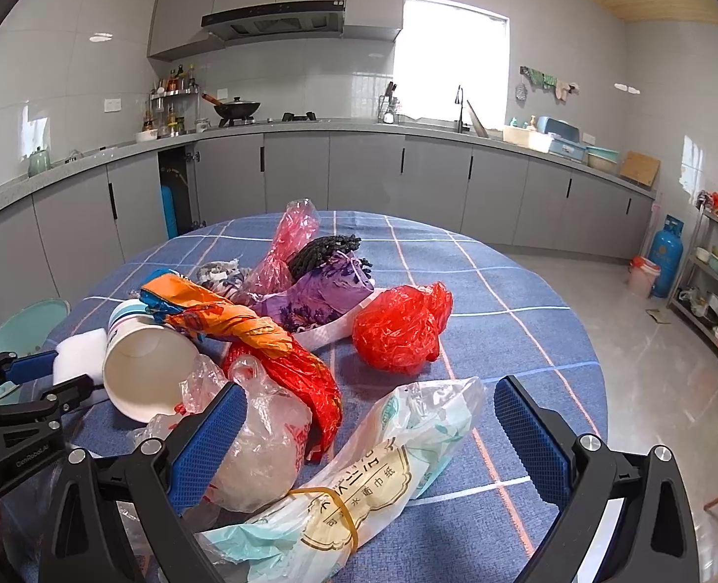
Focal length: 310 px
Prompt: Where along the depth axis is the white tissue wrapper at (x=352, y=491), counting from the camera? [millimetres]
Response: 98

Prompt: Which lies at the greater depth: the surface at (x=287, y=418) or the purple bag at (x=322, y=293)?
Response: purple bag at (x=322, y=293)

Prompt: Now determine: the red bag at (x=396, y=327) or the pink bag at (x=292, y=238), which is farther from the camera?
Response: pink bag

Prompt: The white tissue wrapper at (x=352, y=491) is how far from the pink bag at (x=292, y=238)? [millimetres]
Response: 219

